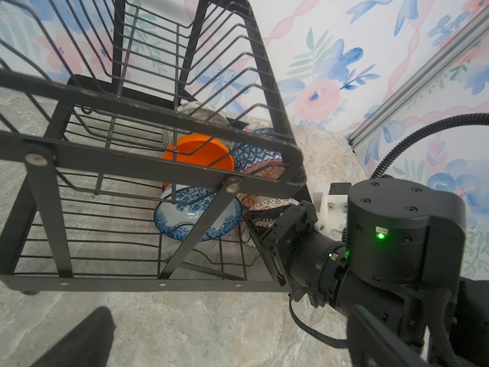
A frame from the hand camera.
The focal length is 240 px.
**Question:** Could you tell me how far to the left or right the flowered bowl at [176, 217] is from the fingers?
**Answer:** 7.0 cm left

**Question:** how far do the fingers have to go forward to get to the flowered bowl at [176, 217]
**Answer:** 21.7 cm

